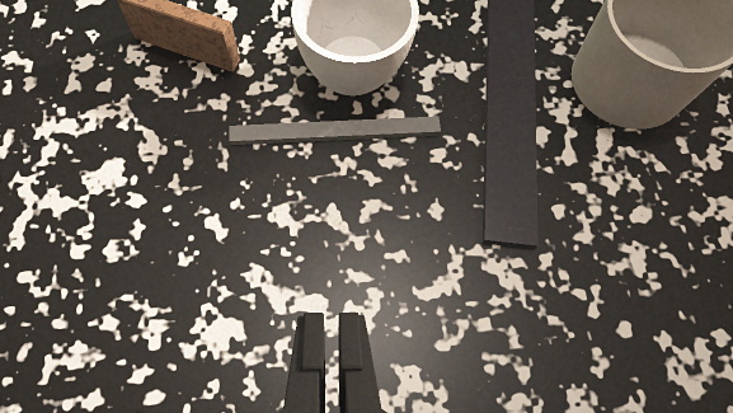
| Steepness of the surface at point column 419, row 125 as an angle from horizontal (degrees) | 1 |
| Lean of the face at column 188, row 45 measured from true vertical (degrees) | 0 |
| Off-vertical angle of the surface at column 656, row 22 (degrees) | 3 |
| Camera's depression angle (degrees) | 66 |
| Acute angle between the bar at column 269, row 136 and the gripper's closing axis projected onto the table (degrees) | 2 |
